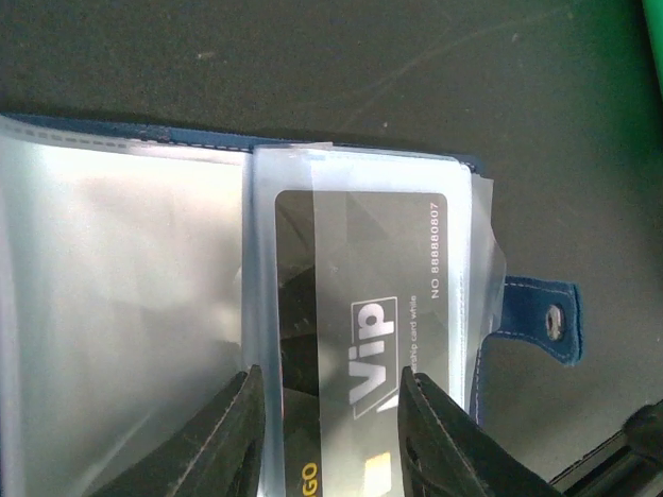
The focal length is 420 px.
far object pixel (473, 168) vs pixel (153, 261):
Pixel (473, 168)
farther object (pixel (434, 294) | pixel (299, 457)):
Pixel (434, 294)
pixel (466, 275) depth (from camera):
13.0 cm
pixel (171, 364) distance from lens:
8.8 cm
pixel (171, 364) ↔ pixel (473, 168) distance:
11.1 cm
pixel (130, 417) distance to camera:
8.3 cm
